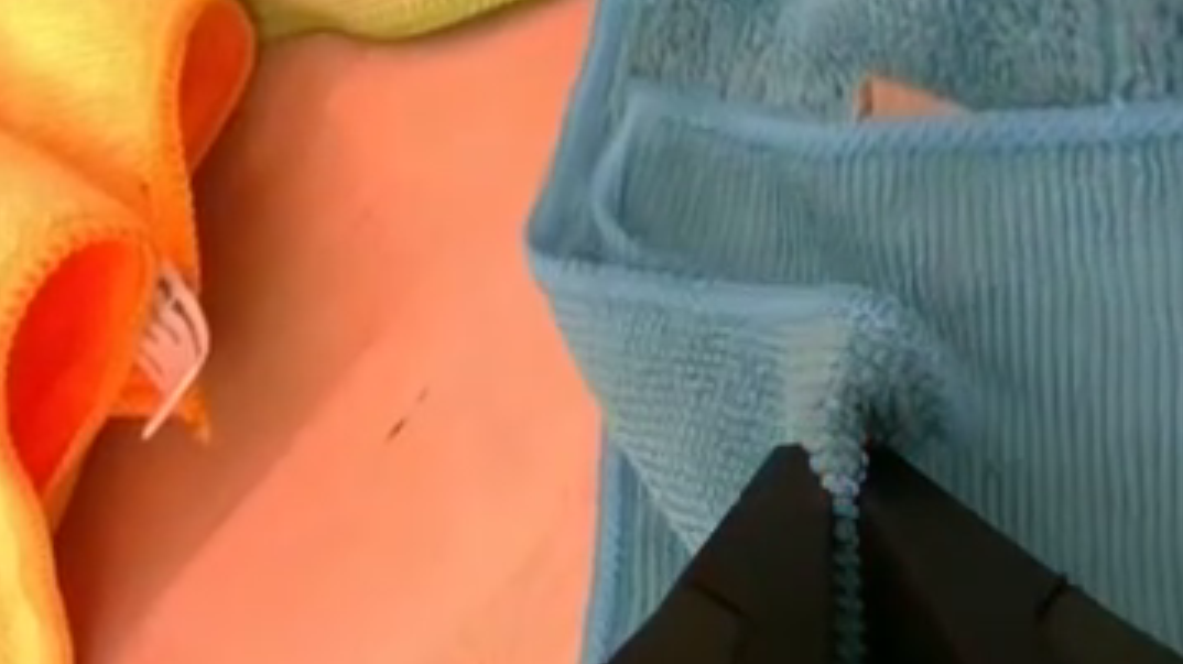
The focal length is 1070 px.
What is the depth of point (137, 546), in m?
0.196
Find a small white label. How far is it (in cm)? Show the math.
Location: (173, 335)
Endpoints: (149, 435), (189, 289)
Size in pixels = sqrt((189 - 149)^2 + (435 - 289)^2) = 151 px
Actual size ≈ 2.5 cm
Distance = focal length * actual size / size in pixels = 1070 * 2.5 / 151 = 17.7 cm
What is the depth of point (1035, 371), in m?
0.128
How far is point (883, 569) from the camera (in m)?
0.079
